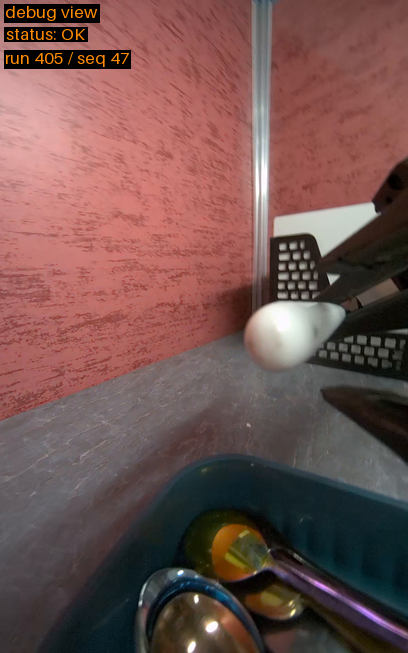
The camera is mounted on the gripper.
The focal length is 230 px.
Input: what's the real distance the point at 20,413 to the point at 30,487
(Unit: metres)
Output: 0.17 m
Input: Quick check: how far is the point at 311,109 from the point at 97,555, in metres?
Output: 0.98 m
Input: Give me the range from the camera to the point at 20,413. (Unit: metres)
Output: 0.36 m
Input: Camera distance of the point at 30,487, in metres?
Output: 0.23 m
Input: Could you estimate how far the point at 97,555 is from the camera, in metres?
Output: 0.17 m
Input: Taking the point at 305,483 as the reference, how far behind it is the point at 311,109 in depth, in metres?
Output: 0.49 m
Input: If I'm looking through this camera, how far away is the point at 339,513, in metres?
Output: 0.15 m
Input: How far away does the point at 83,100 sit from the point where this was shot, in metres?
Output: 0.37 m
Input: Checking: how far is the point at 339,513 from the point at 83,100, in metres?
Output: 0.60 m
